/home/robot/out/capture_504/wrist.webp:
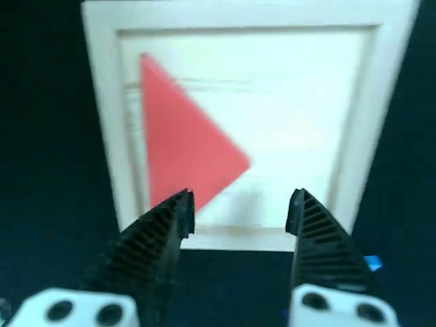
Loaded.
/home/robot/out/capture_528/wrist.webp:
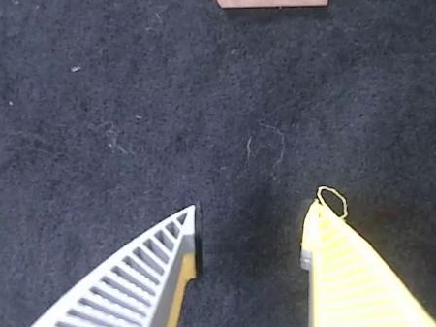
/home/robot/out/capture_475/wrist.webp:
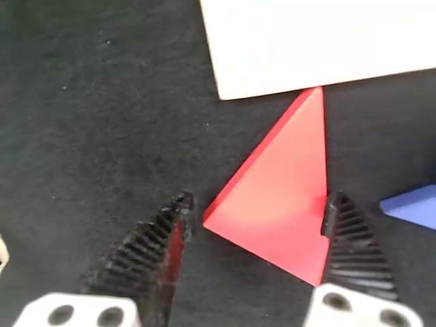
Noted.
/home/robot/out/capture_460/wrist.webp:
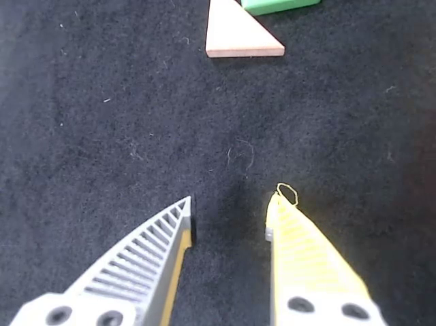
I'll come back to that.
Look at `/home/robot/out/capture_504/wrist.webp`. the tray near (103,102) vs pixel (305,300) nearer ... Pixel (305,300)
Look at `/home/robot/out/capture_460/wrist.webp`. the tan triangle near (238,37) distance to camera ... 5.4 inches
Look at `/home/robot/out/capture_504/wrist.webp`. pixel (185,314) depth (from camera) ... 8.4 inches
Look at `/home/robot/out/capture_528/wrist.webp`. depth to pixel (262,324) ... 5.1 inches
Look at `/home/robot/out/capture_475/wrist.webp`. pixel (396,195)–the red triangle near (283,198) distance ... 1.8 inches
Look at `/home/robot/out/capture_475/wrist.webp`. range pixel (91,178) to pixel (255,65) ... 3.4 inches
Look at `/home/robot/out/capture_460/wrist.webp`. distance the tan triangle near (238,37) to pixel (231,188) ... 2.6 inches
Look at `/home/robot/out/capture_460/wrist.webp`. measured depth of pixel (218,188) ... 5.4 inches
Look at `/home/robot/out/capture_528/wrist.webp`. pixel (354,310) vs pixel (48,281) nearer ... Pixel (354,310)
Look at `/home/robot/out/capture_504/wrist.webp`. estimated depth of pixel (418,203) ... 6.6 inches
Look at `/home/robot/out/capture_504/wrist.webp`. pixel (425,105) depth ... 5.7 inches
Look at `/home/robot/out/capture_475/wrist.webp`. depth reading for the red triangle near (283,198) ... 4.9 inches
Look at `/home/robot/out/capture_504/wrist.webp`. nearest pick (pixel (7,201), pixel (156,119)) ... Pixel (156,119)
